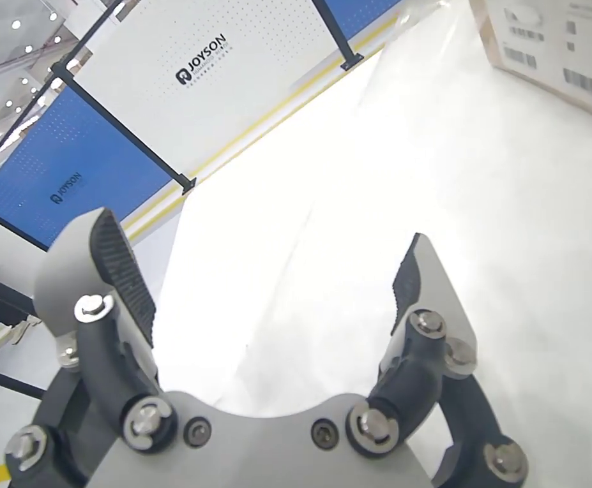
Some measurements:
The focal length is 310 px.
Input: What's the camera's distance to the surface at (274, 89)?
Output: 2.009m
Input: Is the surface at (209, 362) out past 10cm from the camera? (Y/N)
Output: Y
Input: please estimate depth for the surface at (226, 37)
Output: 1.720m
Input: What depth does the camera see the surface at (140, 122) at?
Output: 1.915m
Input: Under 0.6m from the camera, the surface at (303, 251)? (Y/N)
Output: Y
